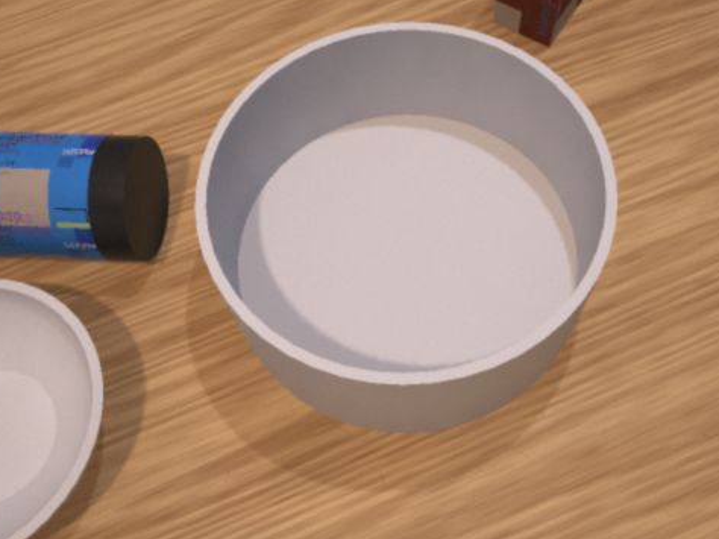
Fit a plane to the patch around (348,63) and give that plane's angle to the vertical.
0 deg.
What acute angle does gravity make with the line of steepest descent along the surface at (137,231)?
0 deg.
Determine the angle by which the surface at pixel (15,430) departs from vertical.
90 deg.
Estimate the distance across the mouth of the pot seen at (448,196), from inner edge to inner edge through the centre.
15 cm.
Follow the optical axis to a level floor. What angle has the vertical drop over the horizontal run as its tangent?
64 deg.
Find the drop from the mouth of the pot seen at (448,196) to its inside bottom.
6 cm.
